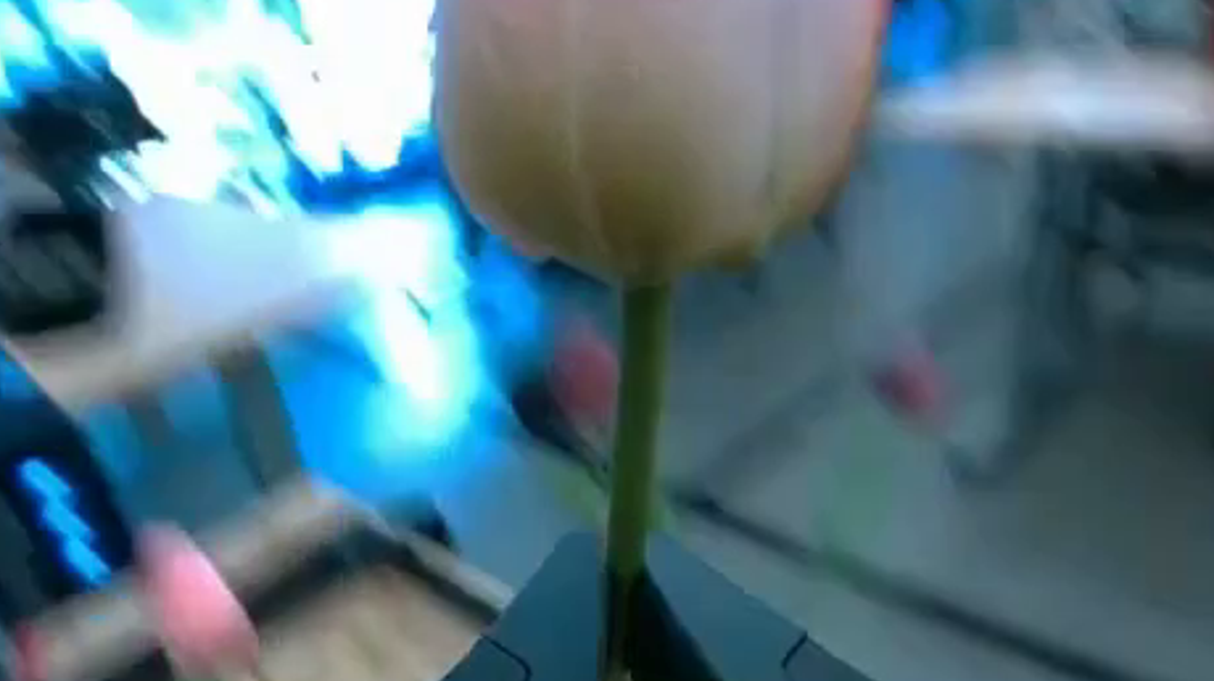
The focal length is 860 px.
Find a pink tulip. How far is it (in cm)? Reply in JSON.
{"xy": [655, 80], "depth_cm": 7.5}
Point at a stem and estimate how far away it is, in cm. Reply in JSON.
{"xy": [650, 299], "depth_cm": 8.9}
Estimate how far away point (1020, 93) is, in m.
1.967
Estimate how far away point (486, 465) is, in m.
2.539
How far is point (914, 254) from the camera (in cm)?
344.2
